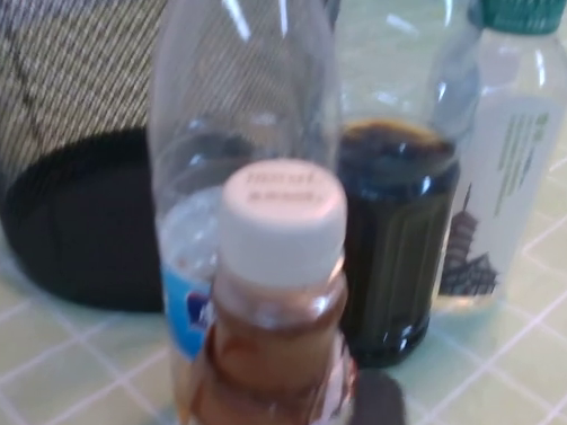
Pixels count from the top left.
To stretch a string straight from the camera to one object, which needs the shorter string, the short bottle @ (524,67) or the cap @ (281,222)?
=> The cap.
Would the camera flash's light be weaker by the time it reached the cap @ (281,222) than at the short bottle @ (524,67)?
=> No.
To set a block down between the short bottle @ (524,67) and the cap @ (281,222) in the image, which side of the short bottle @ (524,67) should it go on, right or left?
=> Left.
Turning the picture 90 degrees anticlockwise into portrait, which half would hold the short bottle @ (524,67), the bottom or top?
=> Top.
